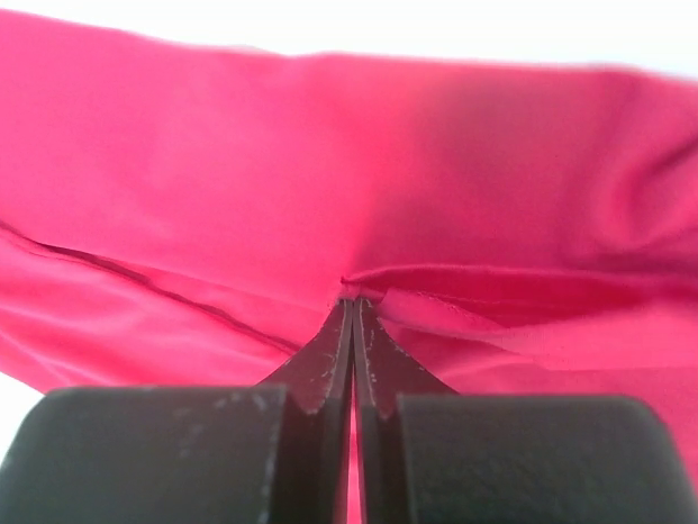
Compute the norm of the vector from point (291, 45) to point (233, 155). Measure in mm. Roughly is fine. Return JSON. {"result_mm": 47}
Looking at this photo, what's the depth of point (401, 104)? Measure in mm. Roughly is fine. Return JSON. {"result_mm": 147}
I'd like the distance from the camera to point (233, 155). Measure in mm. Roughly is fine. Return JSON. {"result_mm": 177}
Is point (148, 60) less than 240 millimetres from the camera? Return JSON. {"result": true}
